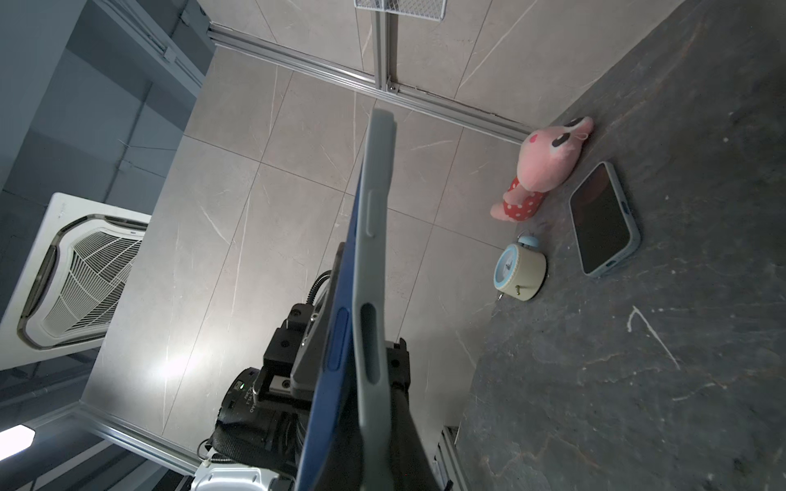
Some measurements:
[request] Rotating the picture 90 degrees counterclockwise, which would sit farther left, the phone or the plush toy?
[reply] The plush toy.
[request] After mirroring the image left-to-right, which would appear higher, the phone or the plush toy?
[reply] The plush toy.
